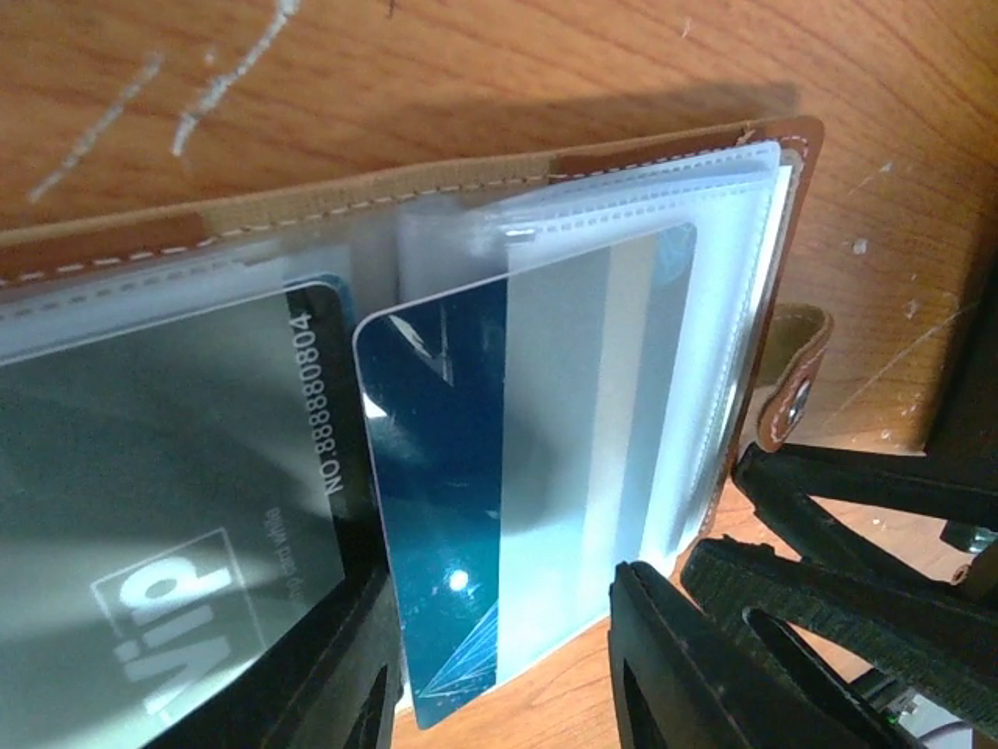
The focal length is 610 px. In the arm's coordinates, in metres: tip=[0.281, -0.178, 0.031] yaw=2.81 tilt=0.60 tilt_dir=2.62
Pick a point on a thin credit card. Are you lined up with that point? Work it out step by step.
Thin credit card: pixel (184, 456)
Where the gripper would land if it went straight down: (482, 575)
Error right in the picture ≈ -0.035 m
Error up in the picture ≈ 0.038 m
Picture right, in the arm's axes = (cos(yaw), sin(yaw)) = (cos(2.81), sin(2.81)) = (-0.946, 0.326)
Picture up, in the arm's axes = (-sin(yaw), cos(yaw)) = (-0.326, -0.946)
Move = error right × picture right + error up × picture up = -0.035 × (-0.946, 0.326) + 0.038 × (-0.326, -0.946) = (0.021, -0.047) m
Goal = tip + move = (0.281, -0.178) + (0.021, -0.047) = (0.302, -0.225) m
Distance to move = √(0.021² + (-0.047)²) = 0.051 m
Lined up (within 0.02 m)? 0.051 ≥ 0.02, so no
